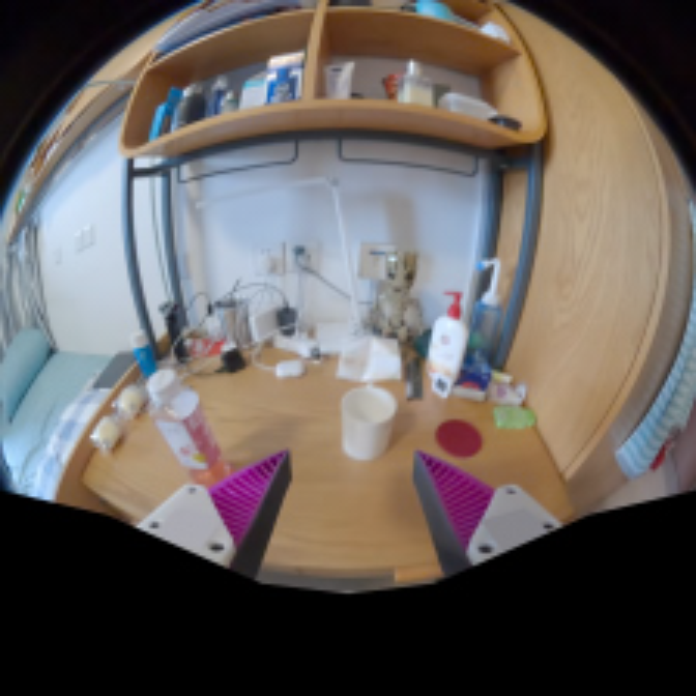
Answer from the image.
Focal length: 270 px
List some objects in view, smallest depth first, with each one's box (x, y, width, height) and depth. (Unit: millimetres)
1. clear plastic bottle: [146, 370, 87, 118]; 250 mm
2. white cup: [342, 385, 56, 75]; 409 mm
3. red round coaster: [435, 419, 47, 38]; 425 mm
4. blue bottle: [130, 329, 28, 50]; 466 mm
5. white tissue: [336, 336, 65, 46]; 545 mm
6. black power adapter: [218, 342, 27, 31]; 550 mm
7. white computer mouse: [277, 360, 27, 19]; 556 mm
8. silver bear figurine: [373, 252, 50, 93]; 584 mm
9. blue bottle: [463, 258, 40, 130]; 599 mm
10. black power adapter: [277, 304, 21, 32]; 622 mm

